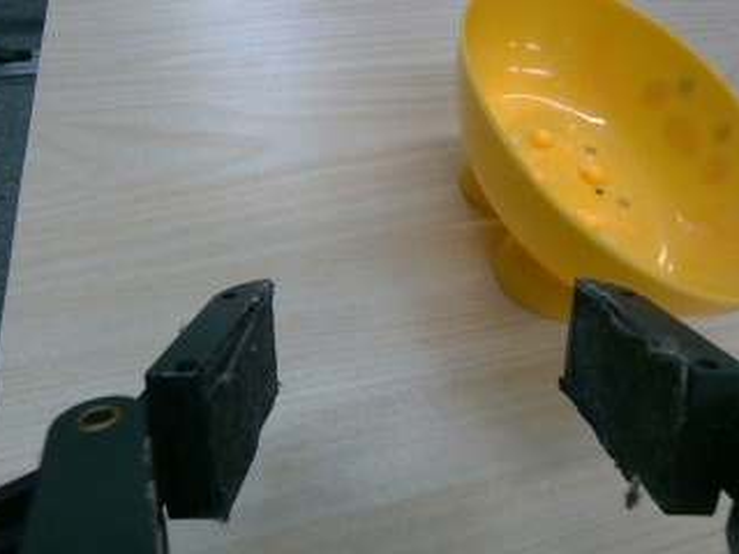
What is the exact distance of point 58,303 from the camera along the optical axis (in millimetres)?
146

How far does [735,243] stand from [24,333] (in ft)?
0.649

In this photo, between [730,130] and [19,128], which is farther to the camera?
[19,128]

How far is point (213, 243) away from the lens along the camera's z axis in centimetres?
16.2

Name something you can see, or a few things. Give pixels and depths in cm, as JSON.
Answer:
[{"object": "yellow footed dish", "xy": [633, 174], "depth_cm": 16.5}]

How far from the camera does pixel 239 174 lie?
178mm

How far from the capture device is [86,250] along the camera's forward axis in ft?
0.512

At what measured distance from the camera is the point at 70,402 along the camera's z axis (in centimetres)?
13.1

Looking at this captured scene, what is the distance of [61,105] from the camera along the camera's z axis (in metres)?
0.189

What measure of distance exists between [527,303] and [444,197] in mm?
50

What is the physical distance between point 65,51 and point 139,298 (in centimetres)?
12.7

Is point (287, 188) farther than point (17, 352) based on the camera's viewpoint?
Yes

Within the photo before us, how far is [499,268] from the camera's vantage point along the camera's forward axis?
16.3 centimetres

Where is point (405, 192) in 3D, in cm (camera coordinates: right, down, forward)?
(1.3, -3.1, 18.1)

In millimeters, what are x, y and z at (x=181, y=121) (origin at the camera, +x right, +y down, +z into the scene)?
(-71, -59, 190)

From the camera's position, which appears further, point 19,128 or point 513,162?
point 19,128

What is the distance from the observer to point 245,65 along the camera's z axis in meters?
0.210

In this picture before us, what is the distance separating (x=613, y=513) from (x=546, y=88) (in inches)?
5.46
